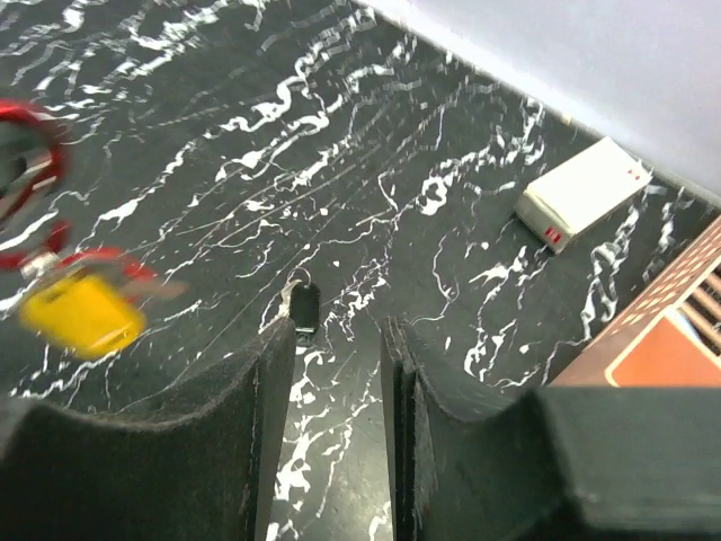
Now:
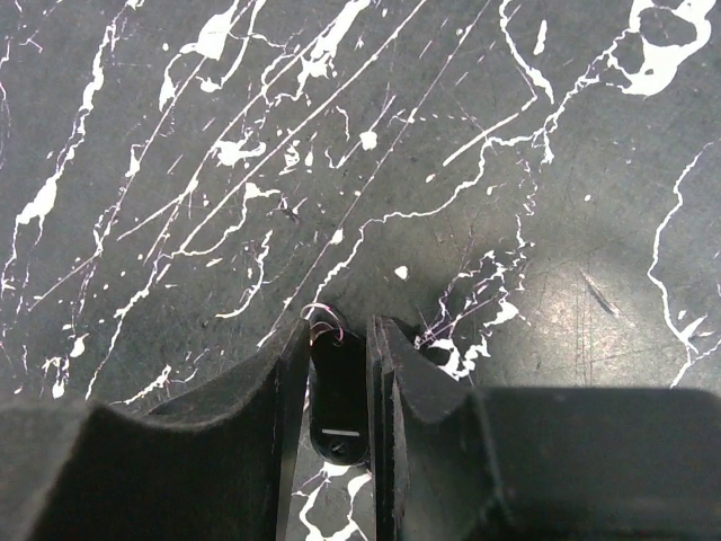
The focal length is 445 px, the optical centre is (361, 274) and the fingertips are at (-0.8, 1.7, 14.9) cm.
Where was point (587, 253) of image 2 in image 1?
[411, 263]
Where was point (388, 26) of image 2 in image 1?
[334, 174]
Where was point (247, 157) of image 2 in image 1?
[263, 209]
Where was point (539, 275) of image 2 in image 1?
[394, 270]
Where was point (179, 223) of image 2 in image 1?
[219, 231]
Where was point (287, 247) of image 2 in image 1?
[281, 248]
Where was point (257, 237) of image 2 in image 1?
[264, 242]
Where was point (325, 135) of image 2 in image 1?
[304, 206]
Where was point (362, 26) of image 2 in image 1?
[323, 171]
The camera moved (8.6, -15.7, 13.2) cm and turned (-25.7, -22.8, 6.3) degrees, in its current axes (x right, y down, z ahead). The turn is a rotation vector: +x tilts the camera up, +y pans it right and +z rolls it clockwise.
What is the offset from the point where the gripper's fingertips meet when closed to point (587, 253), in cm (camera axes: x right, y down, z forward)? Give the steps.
In image 1: (411, 263)
Lens distortion: small
Corrected for the turn = (411, 263) rotated by (25.7, 22.8, -6.3) degrees = (620, 5)
Parallax in y = 5 - 253 = -248 px
Pixels from centre = 5 - 274 = -269 px
Depth = (focal length * move down - pixels from centre * move ahead) / parallax = (445 * (-15.7) - (-269) * 13.2) / (-248) = (-6986.5 - (-3550.8)) / (-248) = -3435.7 / (-248) = 13.9 cm
Right of the camera = (x - centre x) * depth / focal length = (587 - 361) * 13.9 / 445 = 7.1 cm
Down from the camera = (y - centre y) * depth / focal length = (253 - 274) * 13.9 / 445 = -0.7 cm
Offset = (right, down, depth) - fingertips = (7.1, -0.7, 13.9) - (-0.8, 1.7, 14.9) = (7.9, -2.4, -1.0) cm
Between the fingers? no
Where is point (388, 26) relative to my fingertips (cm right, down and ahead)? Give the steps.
In image 1: (334, 174)
Lens distortion: small
Corrected for the turn = (334, 174) rotated by (25.7, 22.8, -6.3) degrees = (508, -102)
Parallax in y = -102 - 26 = -128 px
Pixels from centre = -102 - 274 = -376 px
Depth = (focal length * move down - pixels from centre * move ahead) / parallax = (445 * (-15.7) - (-376) * 13.2) / (-128) = (-6986.5 - (-4963.2)) / (-128) = -2023.3 / (-128) = 15.8 cm
Right of the camera = (x - centre x) * depth / focal length = (388 - 361) * 15.8 / 445 = 1.0 cm
Down from the camera = (y - centre y) * depth / focal length = (26 - 274) * 15.8 / 445 = -8.8 cm
Offset = (right, down, depth) - fingertips = (1.0, -8.8, 15.8) - (-0.8, 1.7, 14.9) = (1.8, -10.5, 0.9) cm
Between the fingers? no
